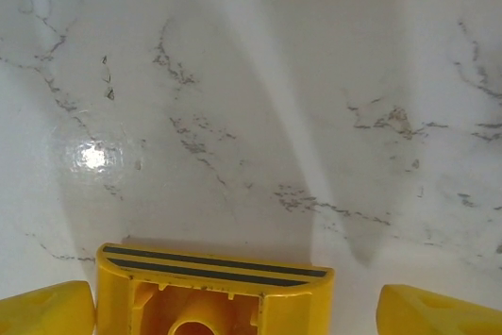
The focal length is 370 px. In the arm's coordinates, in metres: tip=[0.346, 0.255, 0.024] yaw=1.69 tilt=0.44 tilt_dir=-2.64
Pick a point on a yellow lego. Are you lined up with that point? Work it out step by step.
Yellow lego: at (210, 317)
Going straight down, the gripper lands at: (236, 303)
Error right in the picture ≈ -0.005 m
Error up in the picture ≈ 0.001 m
Picture right, in the arm's axes = (cos(yaw), sin(yaw)) = (cos(1.69), sin(1.69)) = (-0.119, 0.993)
Picture up, in the arm's axes = (-sin(yaw), cos(yaw)) = (-0.993, -0.119)
Move = error right × picture right + error up × picture up = -0.005 × (-0.119, 0.993) + 0.001 × (-0.993, -0.119) = (0.000, -0.005) m
New position = tip + move = (0.346, 0.255) + (0.000, -0.005) = (0.346, 0.250) m
Distance to move = √(0.000² + (-0.005)²) = 0.005 m
Lined up (within 0.02 m)? 0.005 < 0.02, so yes
